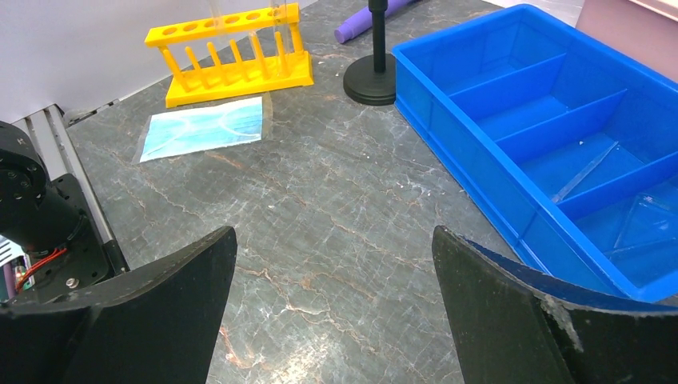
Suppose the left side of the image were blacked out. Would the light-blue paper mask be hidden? yes
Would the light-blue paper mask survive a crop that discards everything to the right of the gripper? yes
